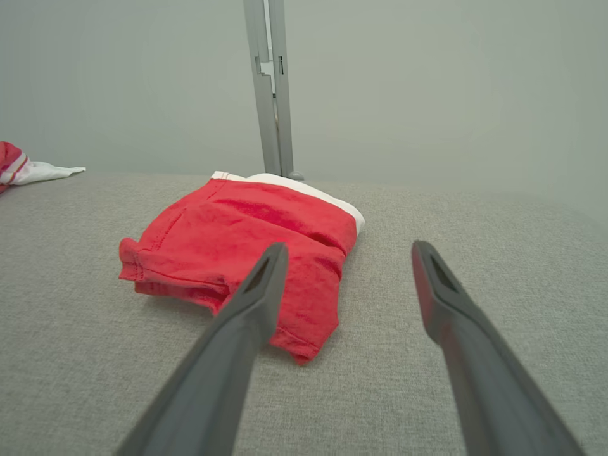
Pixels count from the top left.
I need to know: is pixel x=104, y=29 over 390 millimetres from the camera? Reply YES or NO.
YES
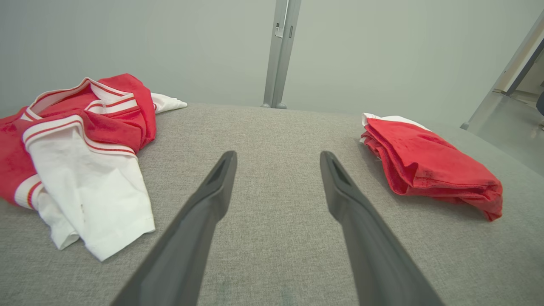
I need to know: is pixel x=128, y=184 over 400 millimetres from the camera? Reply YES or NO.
NO
